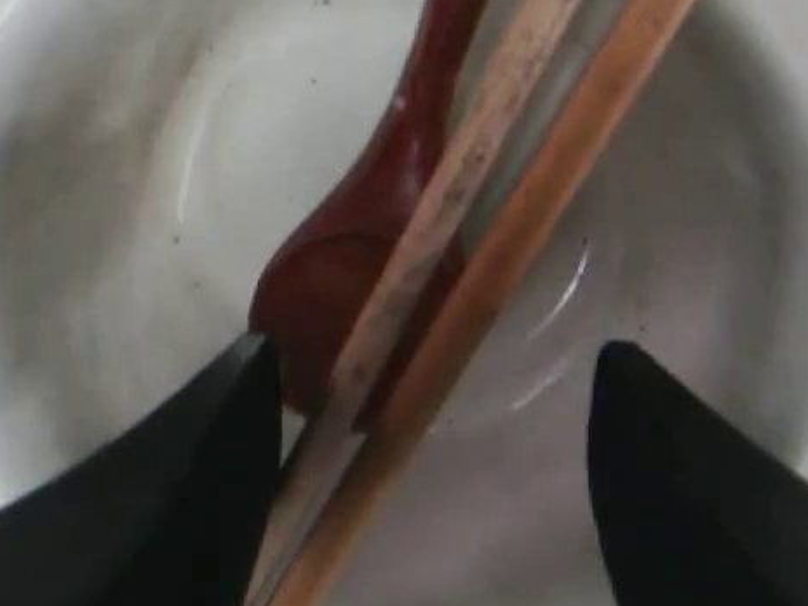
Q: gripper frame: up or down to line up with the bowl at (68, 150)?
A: Up.
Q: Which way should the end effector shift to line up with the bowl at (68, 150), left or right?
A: Left.
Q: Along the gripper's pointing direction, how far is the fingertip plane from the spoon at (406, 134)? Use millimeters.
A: 20 millimeters.
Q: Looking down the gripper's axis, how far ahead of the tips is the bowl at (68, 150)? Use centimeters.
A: 2.8 centimeters.
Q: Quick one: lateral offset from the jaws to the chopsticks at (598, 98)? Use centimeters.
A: 2.0 centimeters right.
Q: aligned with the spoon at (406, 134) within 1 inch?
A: Nope.
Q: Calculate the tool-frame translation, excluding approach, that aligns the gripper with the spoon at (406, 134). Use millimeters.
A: 2 millimeters left, 36 millimeters up.
